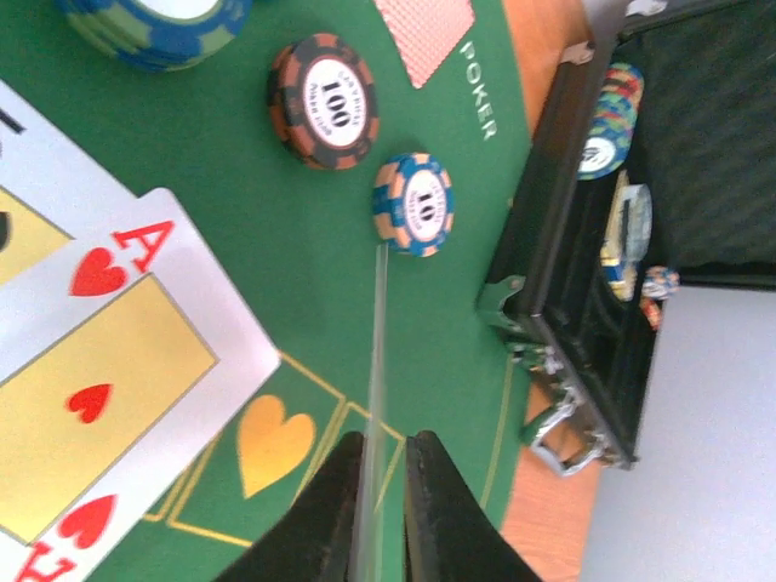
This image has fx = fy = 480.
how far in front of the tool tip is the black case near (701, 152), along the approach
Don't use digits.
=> thirty centimetres
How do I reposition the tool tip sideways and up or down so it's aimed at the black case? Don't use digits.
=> twenty-three centimetres to the right, then one centimetre up
